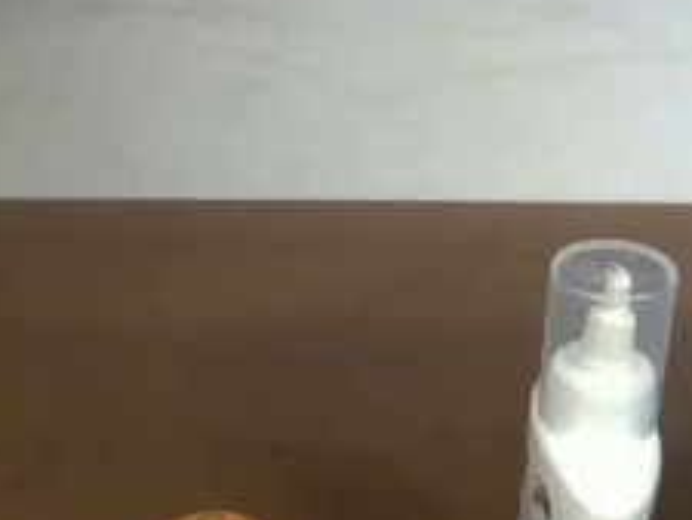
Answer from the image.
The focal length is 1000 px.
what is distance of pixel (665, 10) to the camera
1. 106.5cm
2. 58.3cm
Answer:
2
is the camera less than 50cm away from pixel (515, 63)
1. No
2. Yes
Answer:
1
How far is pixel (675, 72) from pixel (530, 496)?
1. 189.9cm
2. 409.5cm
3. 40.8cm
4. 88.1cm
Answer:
3
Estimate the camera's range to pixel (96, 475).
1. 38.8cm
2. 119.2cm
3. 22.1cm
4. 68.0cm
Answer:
1
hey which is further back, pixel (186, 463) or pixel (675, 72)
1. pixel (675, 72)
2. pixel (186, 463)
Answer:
1
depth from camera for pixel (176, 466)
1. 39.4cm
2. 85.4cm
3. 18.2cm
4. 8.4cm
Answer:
1
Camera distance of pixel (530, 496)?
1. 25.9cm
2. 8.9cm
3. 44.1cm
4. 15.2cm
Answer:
1
